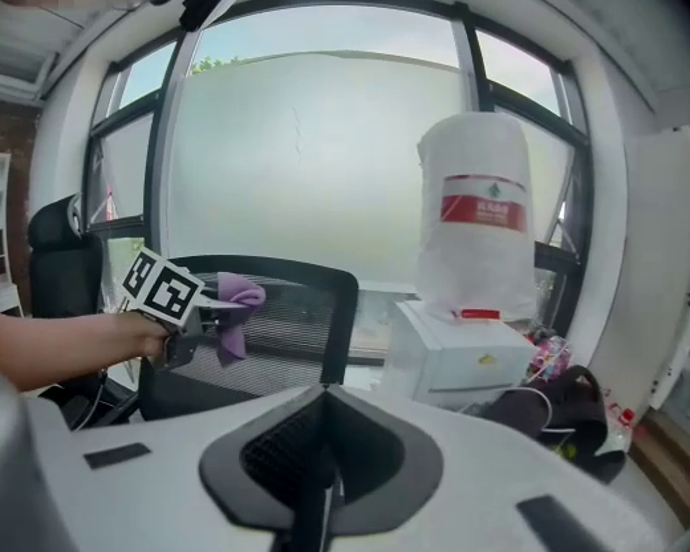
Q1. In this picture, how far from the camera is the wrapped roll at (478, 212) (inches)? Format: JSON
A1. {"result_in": 14.5}

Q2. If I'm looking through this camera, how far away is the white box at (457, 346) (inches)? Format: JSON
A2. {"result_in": 14.3}

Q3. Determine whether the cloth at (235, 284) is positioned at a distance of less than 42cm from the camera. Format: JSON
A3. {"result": true}

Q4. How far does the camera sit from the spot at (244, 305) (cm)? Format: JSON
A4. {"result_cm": 31.6}

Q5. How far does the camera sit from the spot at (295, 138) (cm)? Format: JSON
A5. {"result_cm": 84.6}

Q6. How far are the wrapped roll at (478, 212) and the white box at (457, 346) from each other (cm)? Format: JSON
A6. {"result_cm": 27.4}

